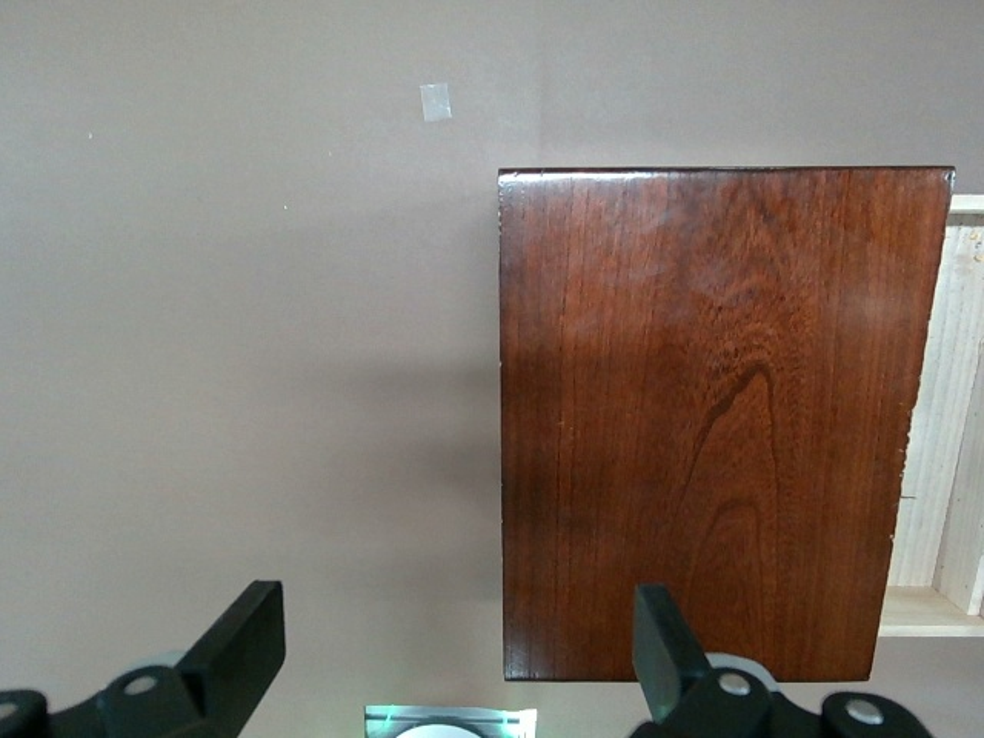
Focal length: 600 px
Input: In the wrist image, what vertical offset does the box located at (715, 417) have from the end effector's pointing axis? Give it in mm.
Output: 18 mm up
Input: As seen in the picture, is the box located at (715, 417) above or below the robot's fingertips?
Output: above
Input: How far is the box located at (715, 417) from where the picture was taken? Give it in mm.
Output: 369 mm
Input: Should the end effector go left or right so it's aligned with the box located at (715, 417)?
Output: right
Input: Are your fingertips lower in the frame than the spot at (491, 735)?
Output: no
